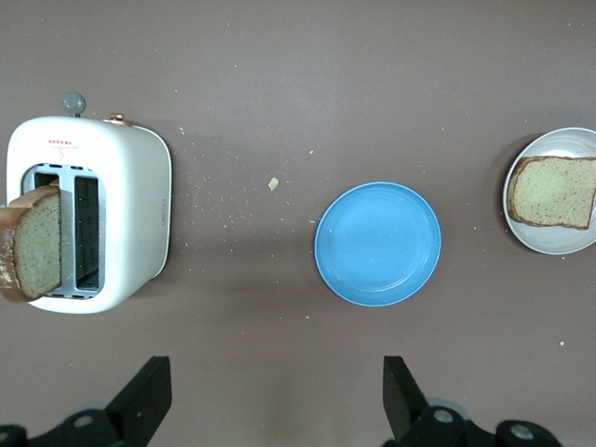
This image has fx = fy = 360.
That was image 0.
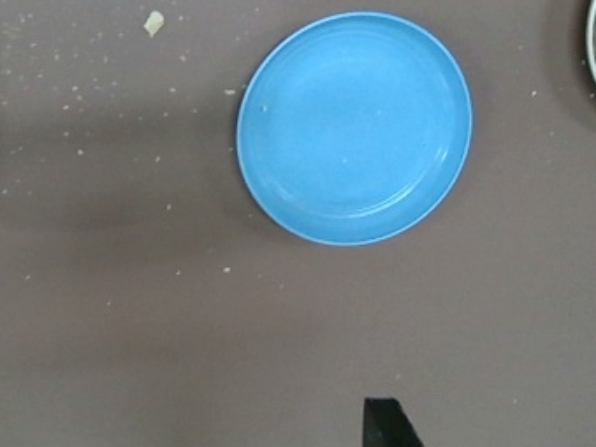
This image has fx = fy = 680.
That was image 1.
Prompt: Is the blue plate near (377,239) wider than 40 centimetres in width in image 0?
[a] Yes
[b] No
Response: [b]

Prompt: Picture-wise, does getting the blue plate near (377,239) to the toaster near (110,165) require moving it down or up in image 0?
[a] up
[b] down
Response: [a]

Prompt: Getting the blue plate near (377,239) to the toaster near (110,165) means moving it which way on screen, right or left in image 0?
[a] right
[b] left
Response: [b]

